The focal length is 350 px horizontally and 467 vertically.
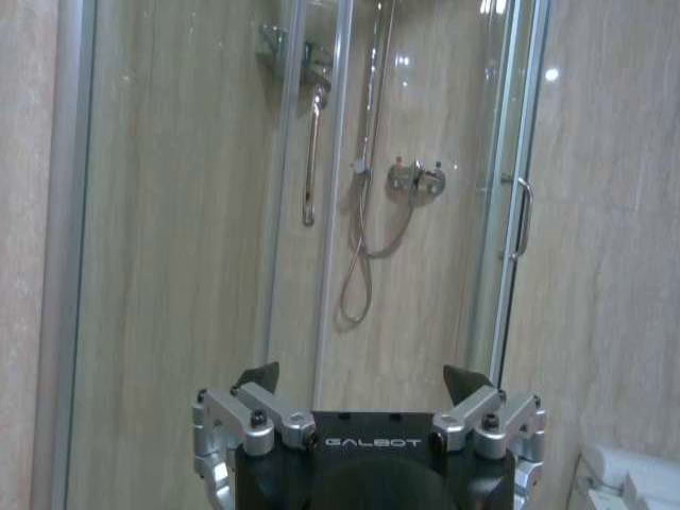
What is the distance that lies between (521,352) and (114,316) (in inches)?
48.13

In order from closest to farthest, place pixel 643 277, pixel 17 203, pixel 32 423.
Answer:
pixel 17 203
pixel 32 423
pixel 643 277

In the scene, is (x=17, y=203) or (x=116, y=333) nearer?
(x=17, y=203)

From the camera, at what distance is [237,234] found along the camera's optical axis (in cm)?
113.3

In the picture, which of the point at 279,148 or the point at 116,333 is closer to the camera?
the point at 279,148

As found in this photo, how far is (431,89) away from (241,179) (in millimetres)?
713

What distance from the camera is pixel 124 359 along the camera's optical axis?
0.680 meters

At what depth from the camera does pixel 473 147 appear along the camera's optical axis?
1239 mm

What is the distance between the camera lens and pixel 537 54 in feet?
2.752

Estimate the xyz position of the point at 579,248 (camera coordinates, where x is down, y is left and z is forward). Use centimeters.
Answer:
(-1.6, -80.6, 118.9)

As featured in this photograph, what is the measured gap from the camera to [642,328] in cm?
116.0

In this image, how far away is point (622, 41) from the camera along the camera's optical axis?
1.141 metres

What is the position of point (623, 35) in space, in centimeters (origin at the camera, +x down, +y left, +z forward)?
(-54.0, -91.2, 114.0)

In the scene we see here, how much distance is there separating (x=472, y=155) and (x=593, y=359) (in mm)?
675

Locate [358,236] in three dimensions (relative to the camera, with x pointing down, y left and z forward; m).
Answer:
(-0.052, -0.047, 1.302)

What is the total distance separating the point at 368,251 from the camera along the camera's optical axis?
1299mm

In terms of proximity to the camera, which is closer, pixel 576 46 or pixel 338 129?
pixel 338 129

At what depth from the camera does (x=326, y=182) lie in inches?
22.76

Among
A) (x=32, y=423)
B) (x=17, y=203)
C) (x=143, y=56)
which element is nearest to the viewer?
(x=17, y=203)

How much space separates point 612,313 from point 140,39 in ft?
4.856

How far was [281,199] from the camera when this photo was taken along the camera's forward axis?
57.0cm

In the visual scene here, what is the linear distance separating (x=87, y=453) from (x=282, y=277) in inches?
17.98

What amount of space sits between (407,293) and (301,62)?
84.4cm
